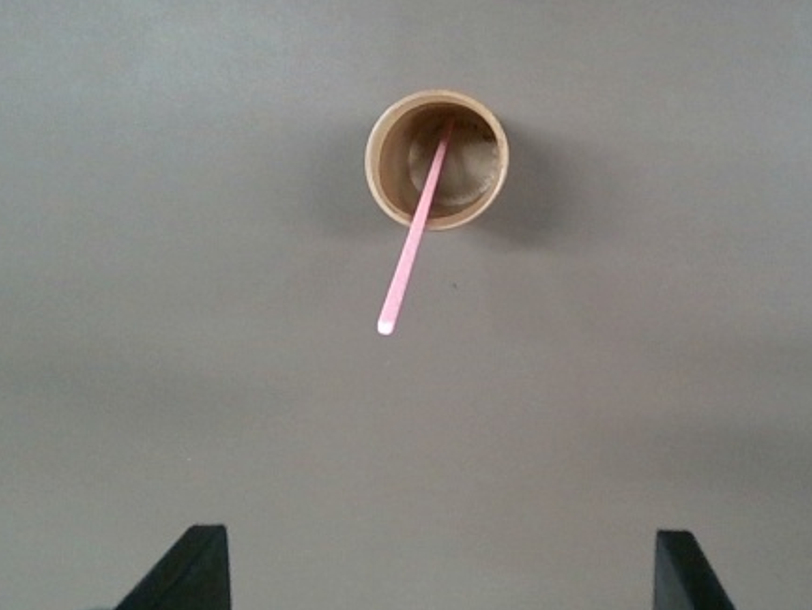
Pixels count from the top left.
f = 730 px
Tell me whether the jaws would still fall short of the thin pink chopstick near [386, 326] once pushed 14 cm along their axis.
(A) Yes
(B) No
(A)
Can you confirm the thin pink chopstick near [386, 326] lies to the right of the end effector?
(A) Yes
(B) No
(B)
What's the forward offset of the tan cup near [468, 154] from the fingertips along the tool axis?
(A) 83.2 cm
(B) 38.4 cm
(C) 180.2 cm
(B)
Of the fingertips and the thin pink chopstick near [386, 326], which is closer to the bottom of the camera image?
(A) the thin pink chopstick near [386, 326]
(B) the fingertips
(B)
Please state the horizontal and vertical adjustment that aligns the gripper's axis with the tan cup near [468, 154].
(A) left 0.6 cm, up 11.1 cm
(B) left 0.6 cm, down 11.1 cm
(A)
